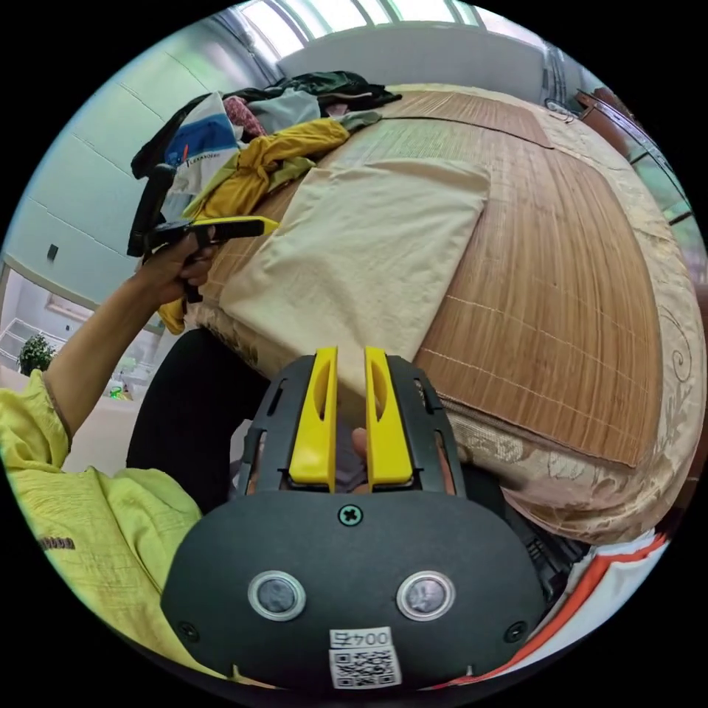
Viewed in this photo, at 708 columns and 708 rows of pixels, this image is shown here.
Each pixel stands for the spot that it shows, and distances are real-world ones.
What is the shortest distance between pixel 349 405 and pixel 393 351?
0.091 metres

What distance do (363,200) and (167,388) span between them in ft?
1.812

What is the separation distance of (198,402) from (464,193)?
25.87 inches

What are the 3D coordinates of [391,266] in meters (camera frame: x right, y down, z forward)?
(0.053, -0.125, 0.254)

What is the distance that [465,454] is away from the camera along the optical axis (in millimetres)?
205

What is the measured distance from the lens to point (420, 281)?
239 mm

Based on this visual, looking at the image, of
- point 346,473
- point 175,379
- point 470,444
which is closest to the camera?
point 470,444

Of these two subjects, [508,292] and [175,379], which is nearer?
[508,292]

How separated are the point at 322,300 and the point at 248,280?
0.151m

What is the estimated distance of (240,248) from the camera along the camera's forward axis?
417mm

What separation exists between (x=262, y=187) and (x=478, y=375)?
0.670m

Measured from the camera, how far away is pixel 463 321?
0.753ft

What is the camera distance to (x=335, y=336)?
257 millimetres

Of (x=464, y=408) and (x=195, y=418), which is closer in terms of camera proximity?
(x=464, y=408)

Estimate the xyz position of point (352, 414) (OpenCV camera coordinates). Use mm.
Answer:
(2, 71, 273)

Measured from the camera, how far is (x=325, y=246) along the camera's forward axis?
0.944 feet

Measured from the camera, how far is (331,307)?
10.48 inches

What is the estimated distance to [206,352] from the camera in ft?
1.381

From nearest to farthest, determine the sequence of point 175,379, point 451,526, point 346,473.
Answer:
point 451,526
point 175,379
point 346,473

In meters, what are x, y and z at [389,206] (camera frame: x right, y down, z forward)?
(0.063, -0.256, 0.283)

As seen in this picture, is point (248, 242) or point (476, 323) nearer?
point (476, 323)

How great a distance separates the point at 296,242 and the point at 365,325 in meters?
0.198

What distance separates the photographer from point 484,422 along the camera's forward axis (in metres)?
0.198
